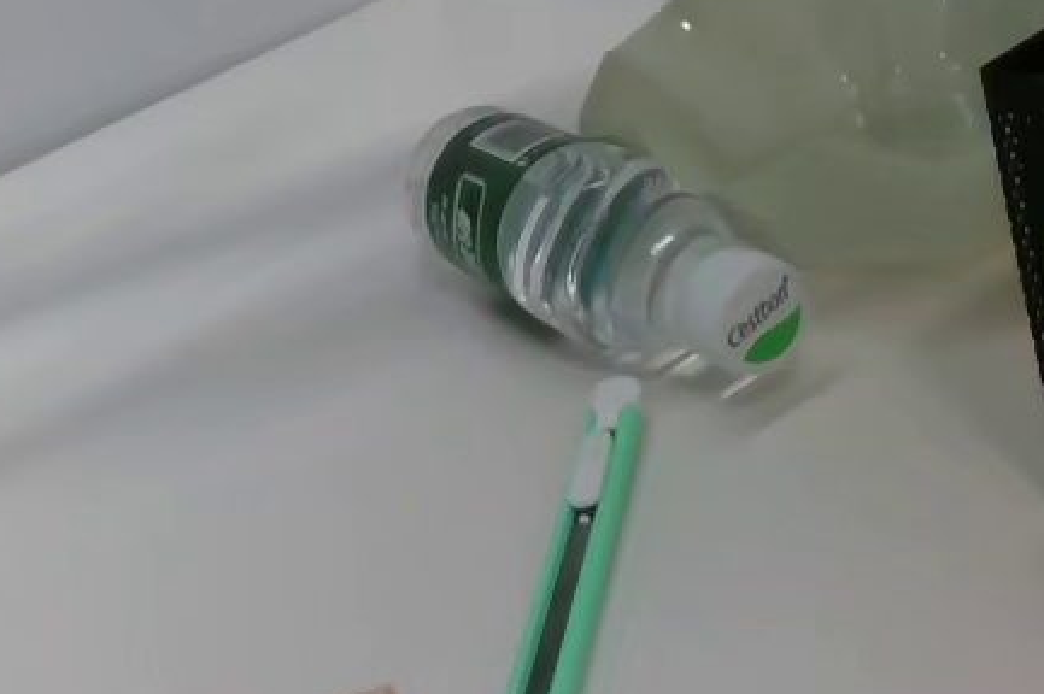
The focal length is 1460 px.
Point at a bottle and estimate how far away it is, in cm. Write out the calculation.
Location: (562, 220)
Endpoints: (558, 326), (654, 168)
Size in pixels = √((654 − 558)² + (326 − 168)²) = 185 px
Real size ≈ 5.6 cm
Distance = focal length × real size ÷ size in pixels = 1460 × 5.6 ÷ 185 = 44.2 cm
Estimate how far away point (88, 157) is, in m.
0.830
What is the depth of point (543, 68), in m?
0.733
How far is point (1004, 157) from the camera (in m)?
0.294
